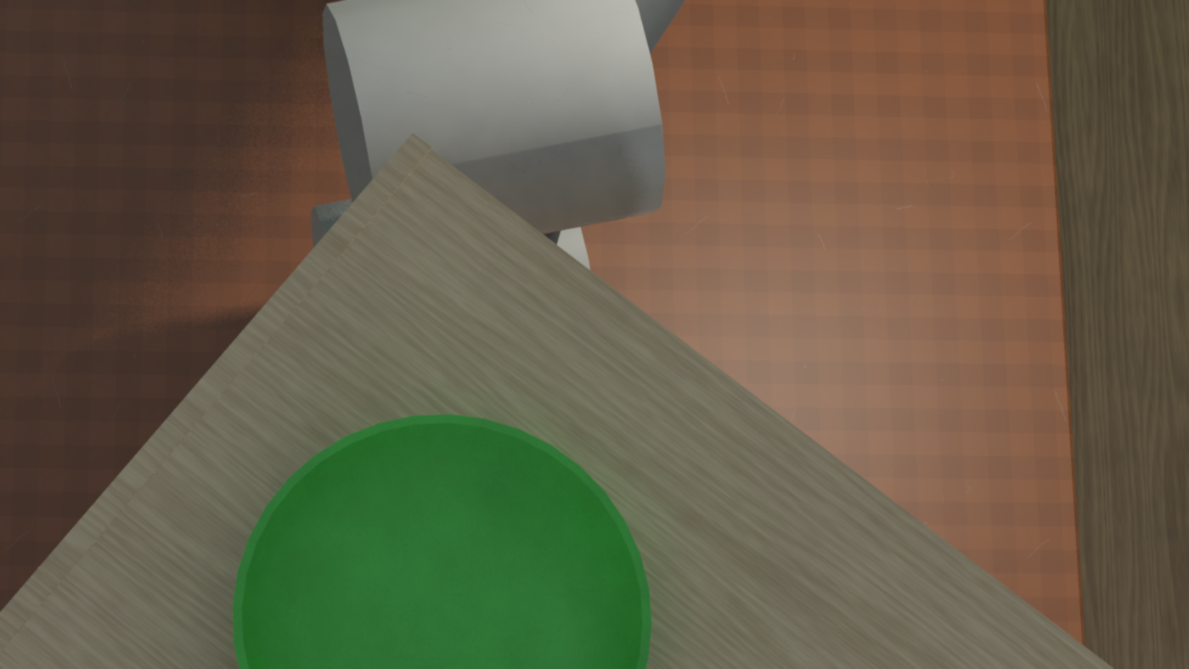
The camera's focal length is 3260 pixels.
Along the viewing direction, how far away is the spot at pixel 41,373 (m)? Reply in plain English. -> Looks like 1.6 m.
Depth of the spot at pixel 996,272 from the viewer (m)? Reply in plain English. -> The spot at pixel 996,272 sits about 1.7 m away.
Which of these is closer to the viewer: the spot at pixel 1016,311 or the spot at pixel 513,298? Reply in plain English. -> The closer one is the spot at pixel 513,298.
